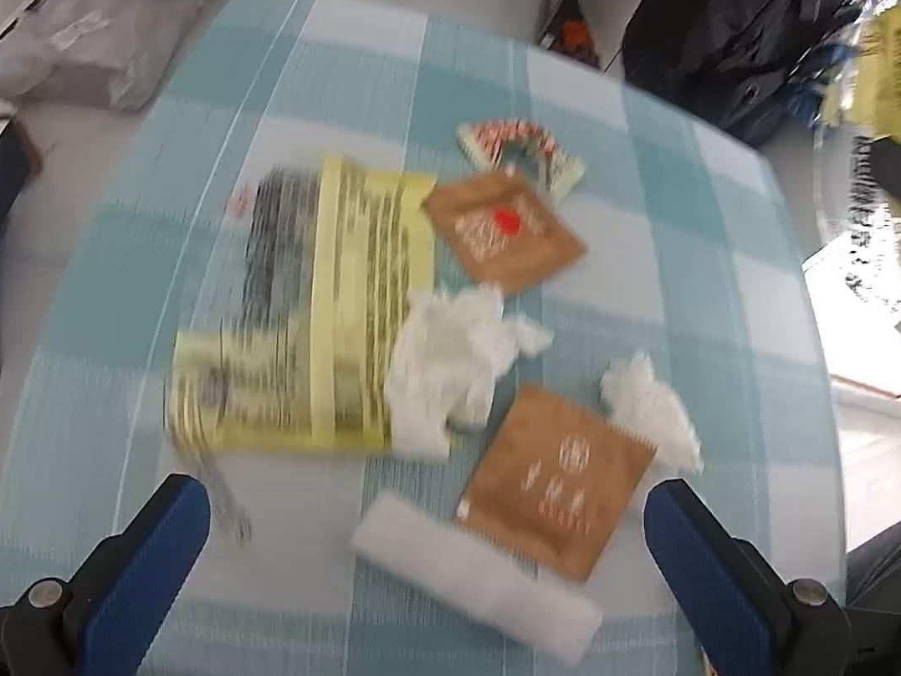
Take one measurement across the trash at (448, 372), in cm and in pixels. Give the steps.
Actual span ~ 4.2 cm
Edge pixels: (399, 331), (490, 407)
Span in pixels = sqrt((490 - 399)**2 + (407 - 331)**2) = 119 px
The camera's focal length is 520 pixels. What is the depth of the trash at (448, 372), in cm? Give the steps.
Distance from the camera = focal length * actual span / span in pixels = 520 * 4.2 / 119 = 18.4 cm
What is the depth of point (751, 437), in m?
0.238
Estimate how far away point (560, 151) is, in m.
0.254
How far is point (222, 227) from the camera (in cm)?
20.2
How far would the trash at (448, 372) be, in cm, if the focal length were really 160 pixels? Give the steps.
Distance from the camera = focal length * actual span / span in pixels = 160 * 4.2 / 119 = 5.6 cm
